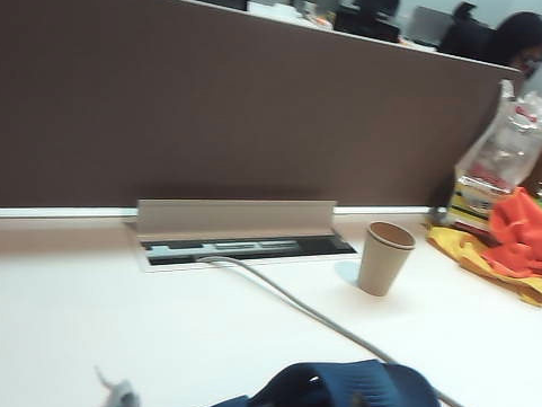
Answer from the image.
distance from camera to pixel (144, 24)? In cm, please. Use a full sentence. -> Seen from the camera, pixel (144, 24) lies at a depth of 67.5 centimeters.
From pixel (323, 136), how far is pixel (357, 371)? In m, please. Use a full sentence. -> Measured point to point, pixel (323, 136) and pixel (357, 371) are 0.509 meters apart.
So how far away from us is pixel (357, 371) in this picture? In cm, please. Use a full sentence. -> The z-distance from the camera to pixel (357, 371) is 46.7 centimeters.
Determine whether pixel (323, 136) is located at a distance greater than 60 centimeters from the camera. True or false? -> True
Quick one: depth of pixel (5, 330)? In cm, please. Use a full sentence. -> Pixel (5, 330) sits 56.0 centimeters from the camera.
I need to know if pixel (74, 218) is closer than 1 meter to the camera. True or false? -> True
